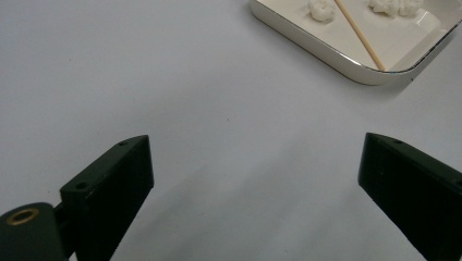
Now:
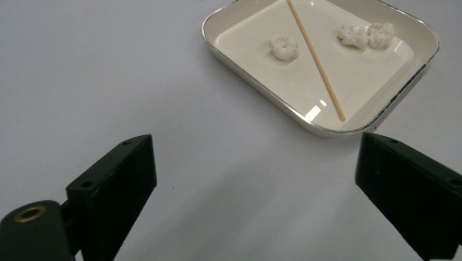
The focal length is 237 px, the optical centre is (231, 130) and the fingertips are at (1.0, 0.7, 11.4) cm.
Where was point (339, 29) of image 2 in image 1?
out of view
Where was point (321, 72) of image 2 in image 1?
[357, 32]
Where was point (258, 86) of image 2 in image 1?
[305, 34]
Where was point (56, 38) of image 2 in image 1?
out of view
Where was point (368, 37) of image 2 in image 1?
[399, 5]
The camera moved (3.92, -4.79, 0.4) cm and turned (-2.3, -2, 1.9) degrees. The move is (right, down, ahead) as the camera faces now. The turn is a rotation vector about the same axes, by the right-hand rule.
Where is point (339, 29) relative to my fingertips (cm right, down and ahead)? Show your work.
Match in image 1: out of view, so can't triangulate
Depth ≈ 20.4 cm
Right of the camera = (x - centre x) × depth / focal length = (339 - 231) × 20.4 / 237 = 9.3 cm
Down from the camera = (y - centre y) × depth / focal length = (29 - 130) × 20.4 / 237 = -8.7 cm
Offset = (right, down, depth) - fingertips = (9.3, -8.7, 20.4) - (1.0, 0.7, 11.4) = (8.3, -9.4, 9.0) cm
Between the fingers? no
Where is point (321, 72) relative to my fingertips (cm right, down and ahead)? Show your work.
Match in image 1: (357, 32)
Lens distortion: small
Without the rotation = (357, 32) rotated by (2.3, 2, -1.9) degrees = (367, 14)
Shift in y = 14 - 72 = -58 px
Pixels from centre = 14 - 130 = -116 px
Depth = (focal length × move down - pixels from centre × move ahead) / shift = (237 × (-4.79) - (-116) × 0.4) / (-58) = (-1135.23 - (-46.4)) / (-58) = -1088.83 / (-58) = 18.8 cm
Right of the camera = (x - centre x) × depth / focal length = (321 - 231) × 18.8 / 237 = 7.1 cm
Down from the camera = (y - centre y) × depth / focal length = (72 - 130) × 18.8 / 237 = -4.6 cm
Offset = (right, down, depth) - fingertips = (7.1, -4.6, 18.8) - (1.0, 0.7, 11.4) = (6.1, -5.3, 7.4) cm
Between the fingers? no
